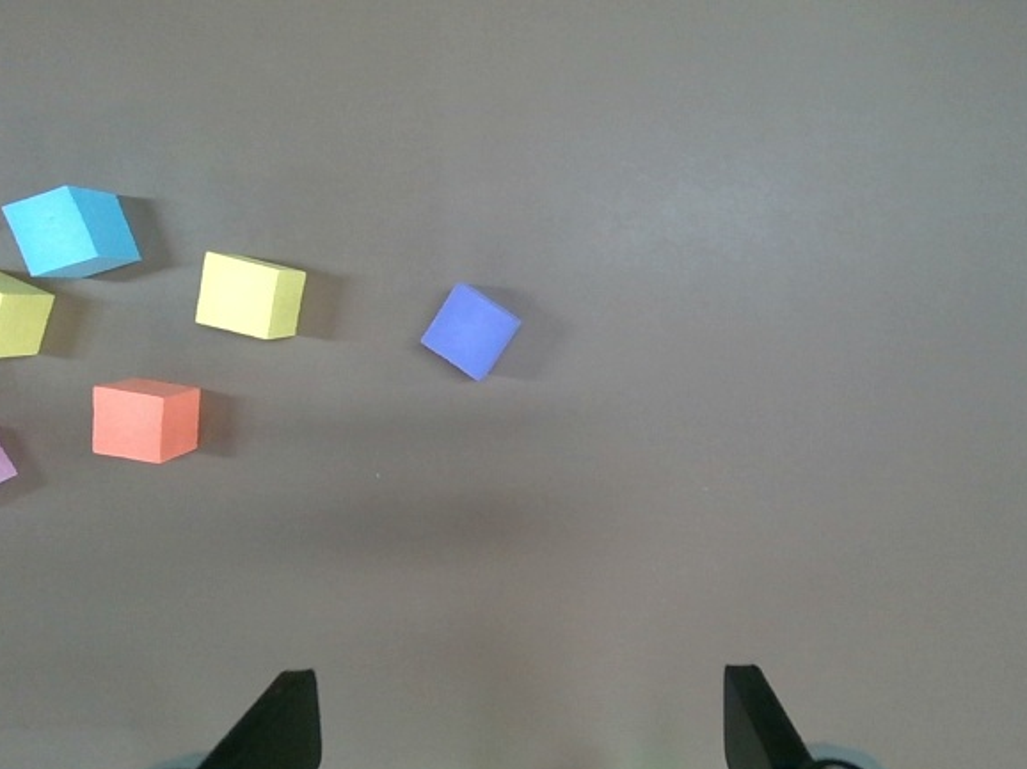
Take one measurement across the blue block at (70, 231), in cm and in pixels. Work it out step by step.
True size ≈ 7.4 cm
Opposite edges: (56, 188), (85, 275)
Size in the image = sqrt((85 - 56)^2 + (275 - 188)^2) = 92 px
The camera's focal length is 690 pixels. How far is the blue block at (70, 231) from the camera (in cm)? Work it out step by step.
Distance = focal length * true size / size in the image = 690 * 7.4 / 92 = 55.5 cm
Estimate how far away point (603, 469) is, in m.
0.653
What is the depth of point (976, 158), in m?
0.592
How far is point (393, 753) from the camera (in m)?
0.718
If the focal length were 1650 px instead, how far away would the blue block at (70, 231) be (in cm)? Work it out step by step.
Distance = focal length * true size / size in the image = 1650 * 7.4 / 92 = 132.7 cm
